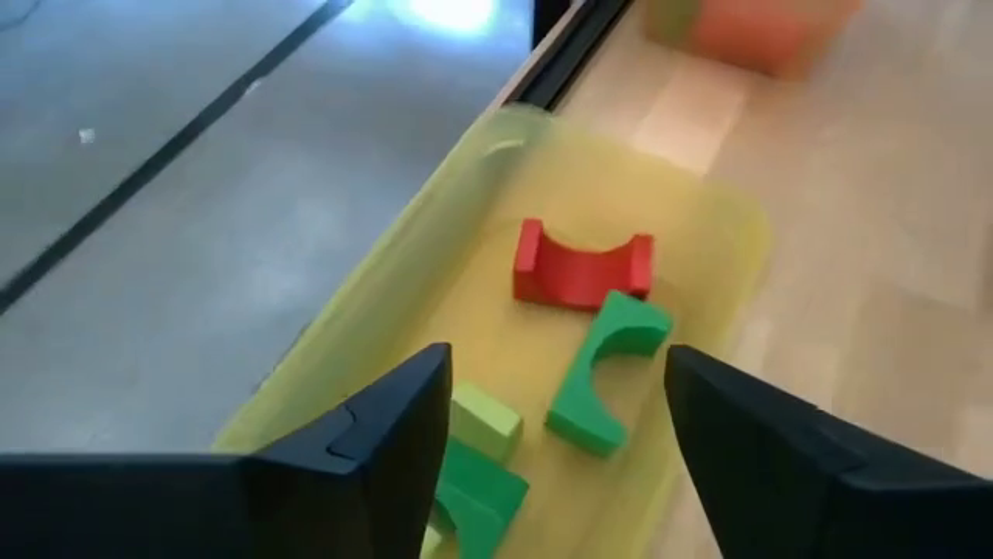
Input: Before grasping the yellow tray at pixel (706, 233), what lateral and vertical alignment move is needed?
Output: right 7.6cm; up 0.4cm
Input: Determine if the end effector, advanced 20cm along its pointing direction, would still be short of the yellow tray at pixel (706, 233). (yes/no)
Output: no
